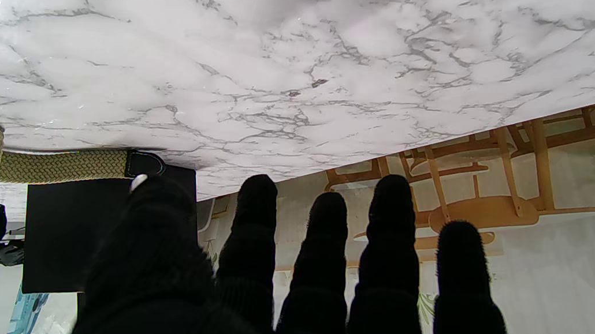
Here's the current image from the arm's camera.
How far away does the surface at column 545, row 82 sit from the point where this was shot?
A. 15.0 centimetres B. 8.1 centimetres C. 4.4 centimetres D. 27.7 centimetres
D
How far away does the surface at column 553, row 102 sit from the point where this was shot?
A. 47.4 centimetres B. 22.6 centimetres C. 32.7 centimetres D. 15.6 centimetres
C
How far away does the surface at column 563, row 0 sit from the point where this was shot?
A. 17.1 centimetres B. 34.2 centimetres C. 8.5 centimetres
A
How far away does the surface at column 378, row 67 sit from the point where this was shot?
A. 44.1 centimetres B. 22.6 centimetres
B
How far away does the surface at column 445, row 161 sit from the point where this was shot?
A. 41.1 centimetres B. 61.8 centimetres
B
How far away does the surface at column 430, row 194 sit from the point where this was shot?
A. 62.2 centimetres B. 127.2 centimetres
A
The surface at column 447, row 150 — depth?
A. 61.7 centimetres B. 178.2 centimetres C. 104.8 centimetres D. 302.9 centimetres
A
